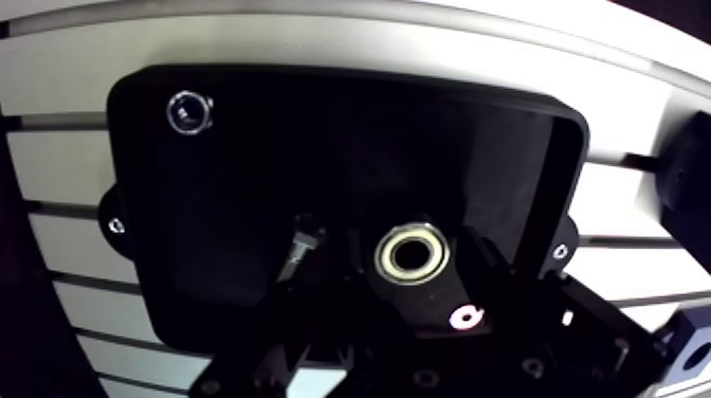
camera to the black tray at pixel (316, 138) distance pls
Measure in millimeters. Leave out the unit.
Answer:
158
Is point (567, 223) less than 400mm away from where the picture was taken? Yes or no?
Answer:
Yes.
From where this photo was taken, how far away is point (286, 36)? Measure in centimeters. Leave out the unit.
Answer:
14.7
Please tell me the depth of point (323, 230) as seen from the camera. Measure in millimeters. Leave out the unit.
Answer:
173
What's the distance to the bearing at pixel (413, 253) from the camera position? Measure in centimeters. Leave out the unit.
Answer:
18.1
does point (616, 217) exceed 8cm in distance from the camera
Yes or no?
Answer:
Yes.
